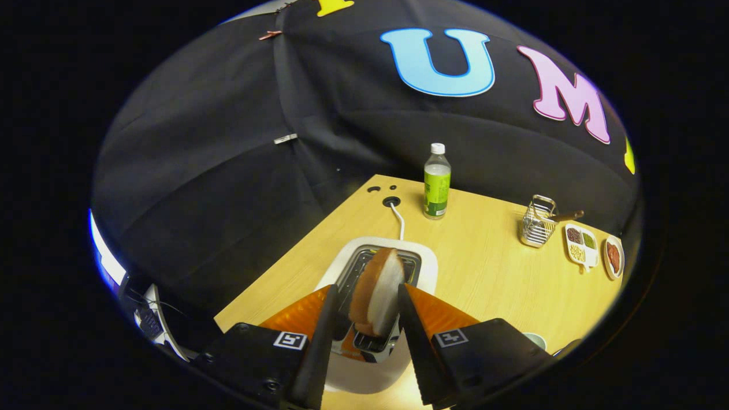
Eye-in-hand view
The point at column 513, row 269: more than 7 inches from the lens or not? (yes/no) yes
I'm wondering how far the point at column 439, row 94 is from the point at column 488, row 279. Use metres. ~0.548 metres
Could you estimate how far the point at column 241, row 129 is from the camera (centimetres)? The camera is 57.2 centimetres from the point at column 241, row 129.
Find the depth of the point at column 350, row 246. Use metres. The depth is 0.226 metres.
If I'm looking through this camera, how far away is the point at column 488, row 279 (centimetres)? The point at column 488, row 279 sits about 27.7 centimetres away.
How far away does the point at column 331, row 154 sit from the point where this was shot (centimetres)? The camera is 78.4 centimetres from the point at column 331, row 154.
